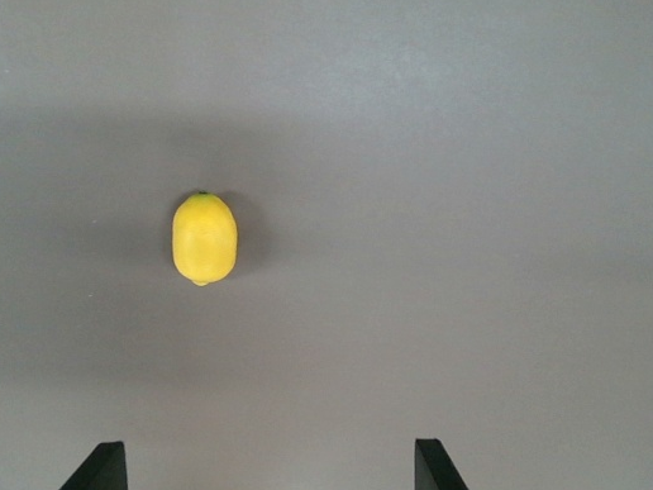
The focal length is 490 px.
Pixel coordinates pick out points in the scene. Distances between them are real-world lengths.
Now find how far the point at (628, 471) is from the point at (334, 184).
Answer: Around 52.2 cm
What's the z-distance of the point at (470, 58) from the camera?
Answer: Around 46.8 cm
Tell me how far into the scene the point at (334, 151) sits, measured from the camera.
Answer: Around 48.4 cm
